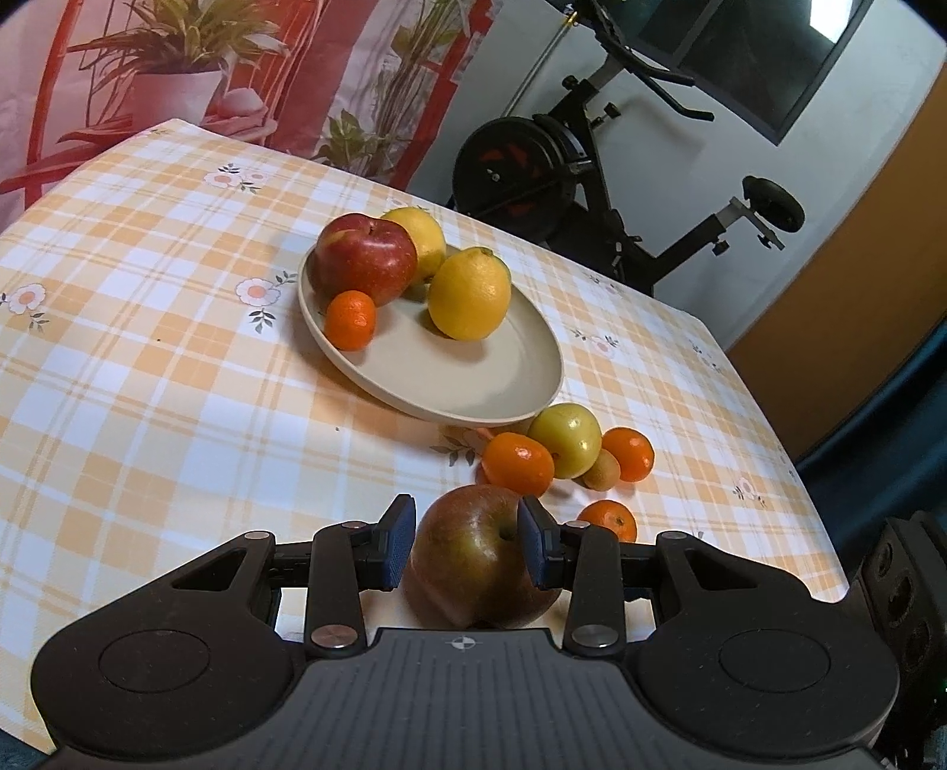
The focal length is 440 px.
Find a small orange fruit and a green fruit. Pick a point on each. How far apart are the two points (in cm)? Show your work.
Small orange fruit: at (518, 464), depth ≈ 23.3 cm
Green fruit: at (567, 429), depth ≈ 25.4 cm
Difference across the image ≈ 3.6 cm
Depth difference = 25.4 - 23.3 = 2.1 cm
Straight-line distance = √(difference across the image² + depth difference²) = √(3.6² + 2.1²) = 4.2 cm
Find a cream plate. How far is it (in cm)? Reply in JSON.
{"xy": [495, 381], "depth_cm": 30.8}
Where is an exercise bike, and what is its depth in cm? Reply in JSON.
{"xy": [521, 172], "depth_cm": 130.5}
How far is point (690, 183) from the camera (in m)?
1.232
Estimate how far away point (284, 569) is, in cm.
9.1
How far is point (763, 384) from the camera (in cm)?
83.2
